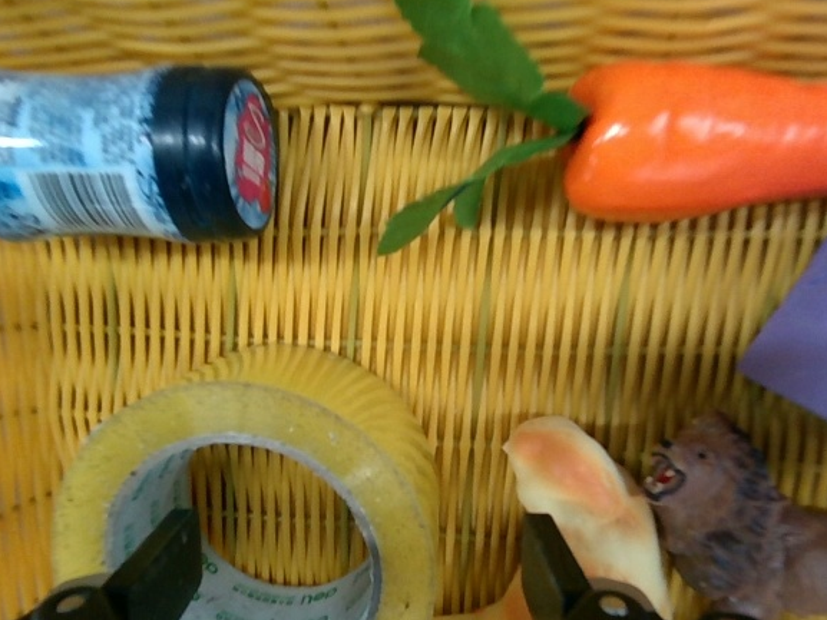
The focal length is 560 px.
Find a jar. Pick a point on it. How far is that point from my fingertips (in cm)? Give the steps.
Where the fingertips would meet: pixel (366, 526), depth: about 16.4 cm
Jar: pixel (99, 153), depth: about 13.8 cm
Ahead = object depth - fingertip depth = 13.8 - 16.4 = -2.6 cm
Right of the fingertips: about -6.6 cm
Down from the fingertips: about -10.3 cm
Total distance = sqrt(ahead^2 + right^2 + down^2) = sqrt((-2.6)^2 + (-6.6)^2 + (-10.3)^2) = 12.5 cm
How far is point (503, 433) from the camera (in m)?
0.192
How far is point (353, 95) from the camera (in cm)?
17.0
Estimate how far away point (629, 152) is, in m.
0.141
